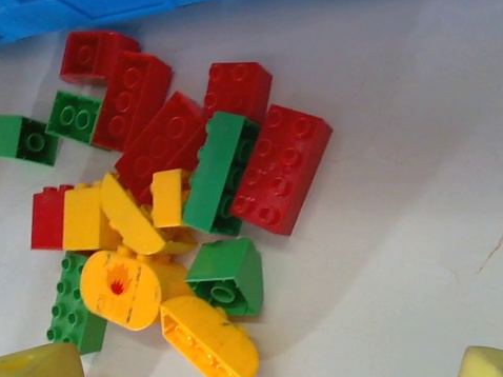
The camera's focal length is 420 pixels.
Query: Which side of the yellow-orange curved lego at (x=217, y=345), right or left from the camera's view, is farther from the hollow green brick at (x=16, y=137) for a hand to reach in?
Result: Right
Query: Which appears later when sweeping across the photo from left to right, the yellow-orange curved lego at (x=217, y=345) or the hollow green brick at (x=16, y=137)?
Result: The yellow-orange curved lego
